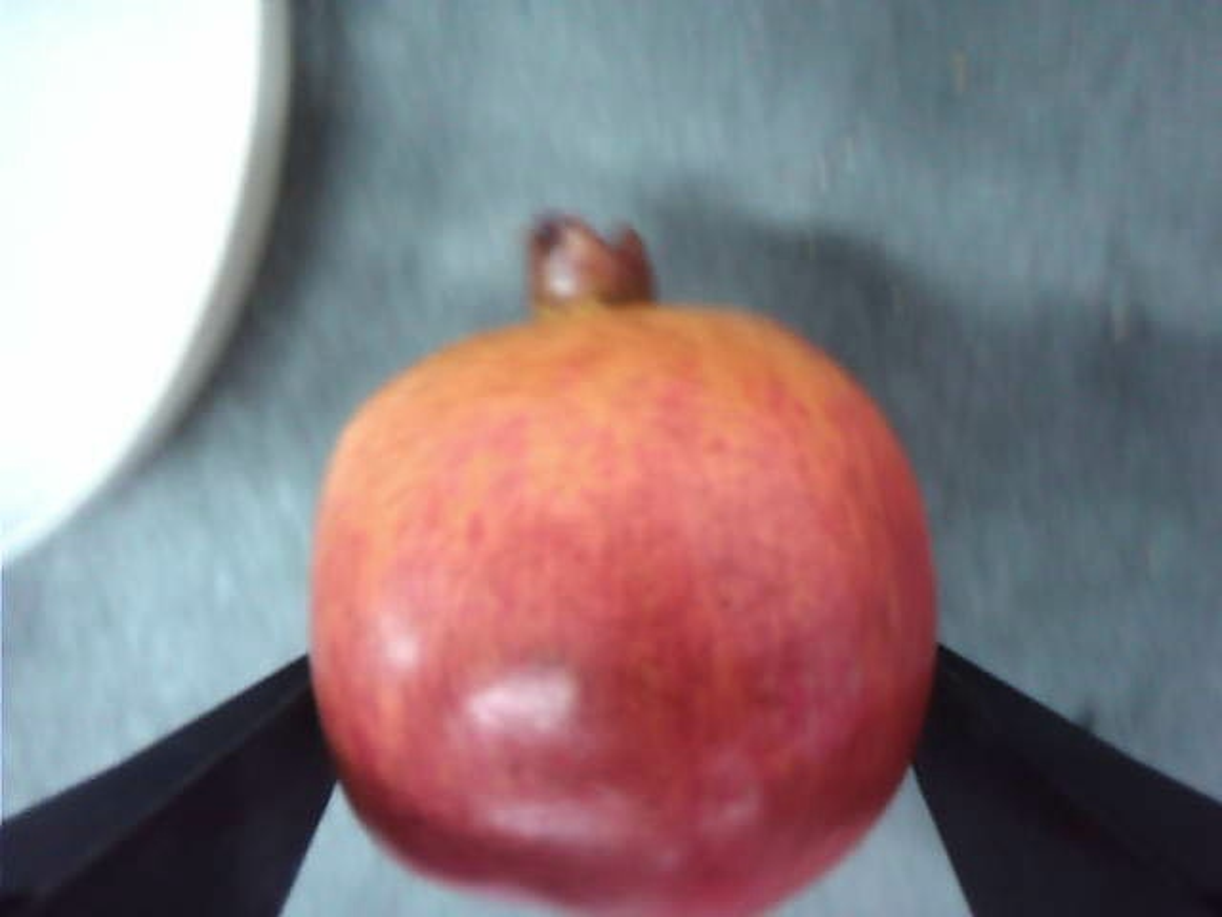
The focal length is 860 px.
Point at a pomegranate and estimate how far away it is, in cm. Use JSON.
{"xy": [621, 595], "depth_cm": 7.8}
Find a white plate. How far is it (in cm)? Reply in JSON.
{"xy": [115, 230], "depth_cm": 17.8}
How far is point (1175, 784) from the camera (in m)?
0.084
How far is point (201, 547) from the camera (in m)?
0.178
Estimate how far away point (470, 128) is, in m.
0.156
